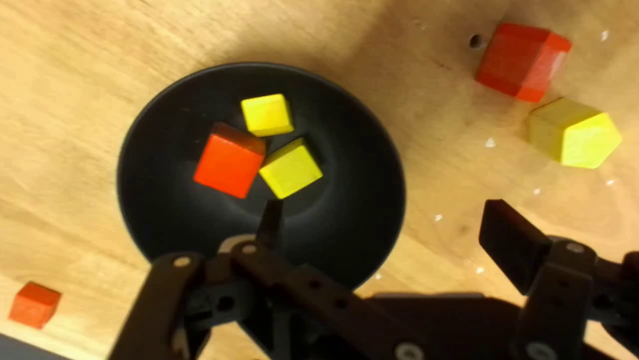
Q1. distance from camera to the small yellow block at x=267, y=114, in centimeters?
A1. About 23.8 centimeters.

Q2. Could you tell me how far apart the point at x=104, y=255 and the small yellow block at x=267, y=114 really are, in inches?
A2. About 7.7 inches.

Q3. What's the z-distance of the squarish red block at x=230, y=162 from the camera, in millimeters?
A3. About 242 millimeters.

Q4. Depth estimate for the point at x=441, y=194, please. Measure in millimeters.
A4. About 296 millimeters.

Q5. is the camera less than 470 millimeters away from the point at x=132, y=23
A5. Yes.

